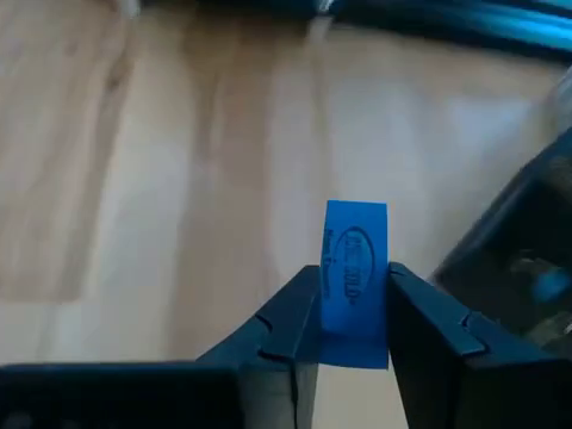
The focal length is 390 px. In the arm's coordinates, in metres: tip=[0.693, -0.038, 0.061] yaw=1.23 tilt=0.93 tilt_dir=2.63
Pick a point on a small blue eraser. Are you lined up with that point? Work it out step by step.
Small blue eraser: pixel (356, 283)
Spot straight below the gripper: (355, 281)
Offset right in the picture ≈ -0.003 m
Offset up in the picture ≈ -0.004 m
Picture right, in the arm's axes = (cos(yaw), sin(yaw)) = (cos(1.23), sin(1.23)) = (0.334, 0.942)
Picture up, in the arm's axes = (-sin(yaw), cos(yaw)) = (-0.942, 0.334)
Move = offset right × picture right + offset up × picture up = -0.003 × (0.334, 0.942) + (-0.004) × (-0.942, 0.334) = (0.003, -0.004) m
Target = tip + move = (0.693, -0.038) + (0.003, -0.004) = (0.696, -0.042) m
Length of the move = √(0.003² + (-0.004)²) = 0.005 m
Lined up (within 0.02 m)? 0.005 < 0.02, so yes
